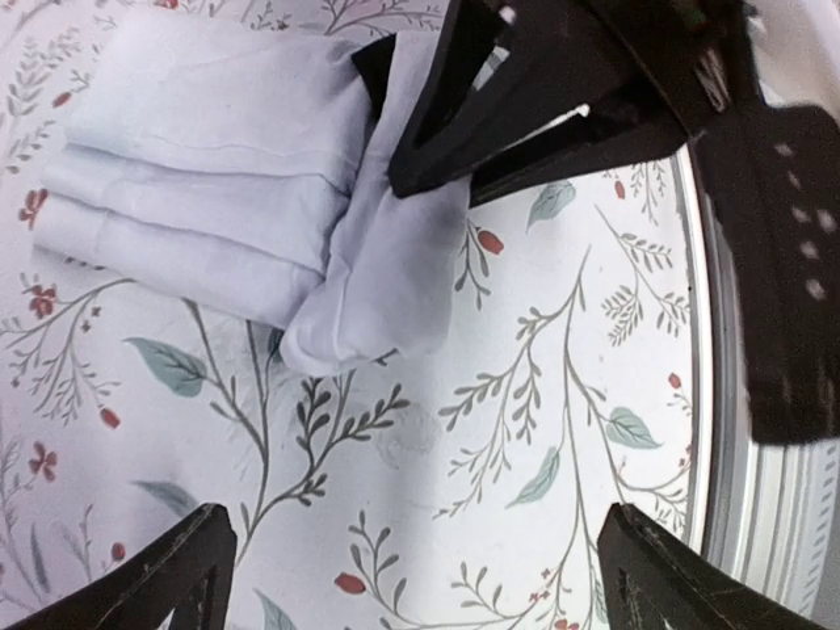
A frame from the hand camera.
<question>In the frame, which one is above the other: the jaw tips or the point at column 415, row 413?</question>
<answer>the point at column 415, row 413</answer>
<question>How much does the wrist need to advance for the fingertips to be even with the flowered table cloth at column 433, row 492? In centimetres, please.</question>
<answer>4.1 cm</answer>
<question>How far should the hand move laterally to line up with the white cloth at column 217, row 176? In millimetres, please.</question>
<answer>62 mm to the left</answer>
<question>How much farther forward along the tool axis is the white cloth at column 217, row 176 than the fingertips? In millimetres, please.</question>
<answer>68 mm</answer>
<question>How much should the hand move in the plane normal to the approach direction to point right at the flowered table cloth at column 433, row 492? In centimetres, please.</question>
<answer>0.6 cm to the right and 3.2 cm down</answer>
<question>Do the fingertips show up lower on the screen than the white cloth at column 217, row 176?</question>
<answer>yes</answer>
